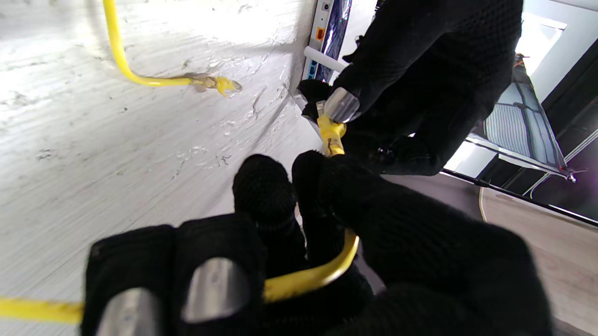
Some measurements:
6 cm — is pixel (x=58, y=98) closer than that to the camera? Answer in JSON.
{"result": false}
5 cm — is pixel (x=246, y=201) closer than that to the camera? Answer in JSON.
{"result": false}
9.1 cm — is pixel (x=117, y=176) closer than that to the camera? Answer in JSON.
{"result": false}
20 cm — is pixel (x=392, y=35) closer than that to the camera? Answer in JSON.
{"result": true}
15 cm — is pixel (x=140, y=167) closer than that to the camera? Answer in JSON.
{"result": false}
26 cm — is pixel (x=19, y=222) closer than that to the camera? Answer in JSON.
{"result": true}
